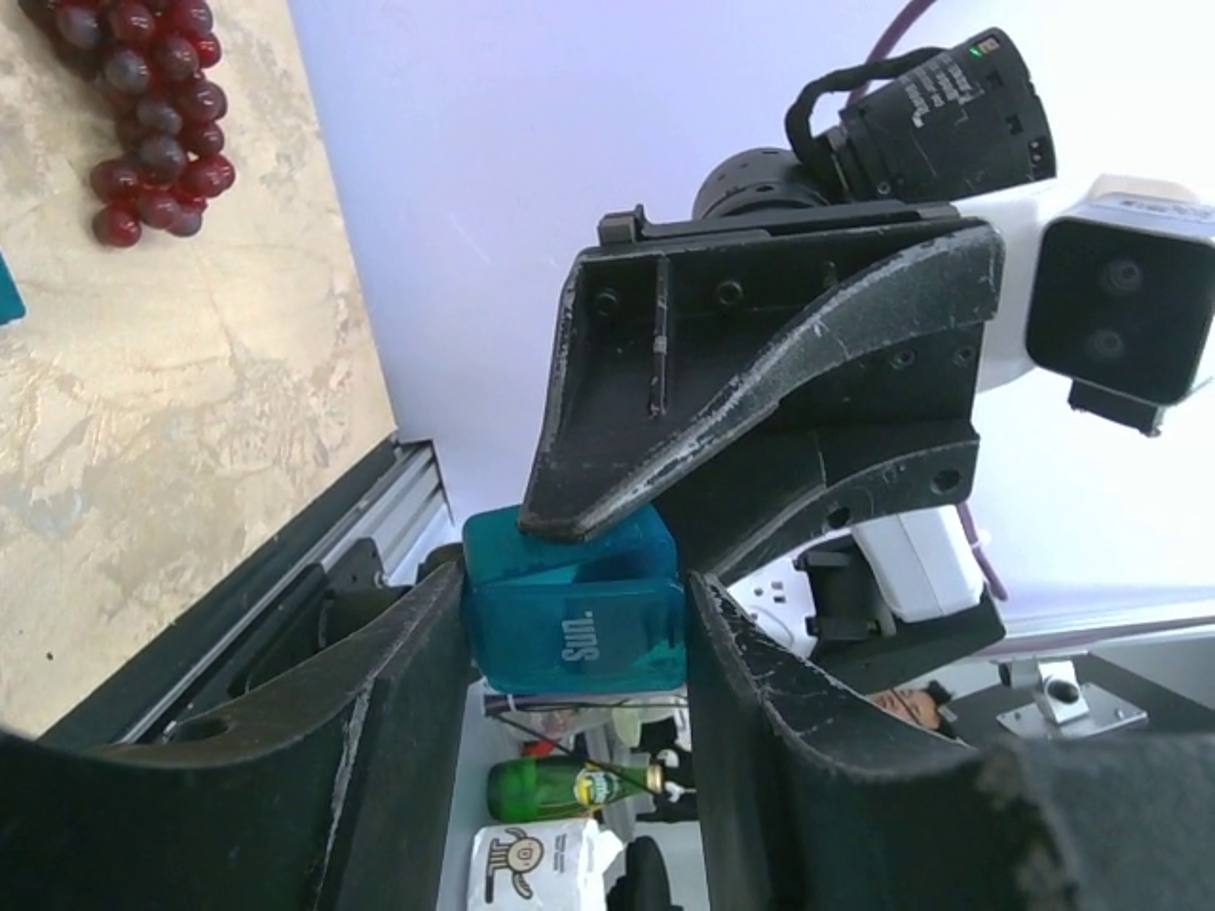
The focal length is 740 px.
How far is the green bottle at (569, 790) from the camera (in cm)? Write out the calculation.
Physical span ≈ 18.5 cm
Endpoints: (488, 790), (659, 790)
Apparent span = 659 - 488 = 171 px
Depth = focal length * physical span / apparent span = 740 * 18.5 / 171 = 80.1 cm
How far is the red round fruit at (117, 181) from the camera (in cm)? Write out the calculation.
Physical span ≈ 2.3 cm
Endpoints: (90, 181), (139, 181)
Apparent span = 139 - 90 = 49 px
Depth = focal length * physical span / apparent span = 740 * 2.3 / 49 = 34.7 cm
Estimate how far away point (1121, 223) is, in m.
0.169
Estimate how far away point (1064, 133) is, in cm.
62.5
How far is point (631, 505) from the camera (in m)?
0.138
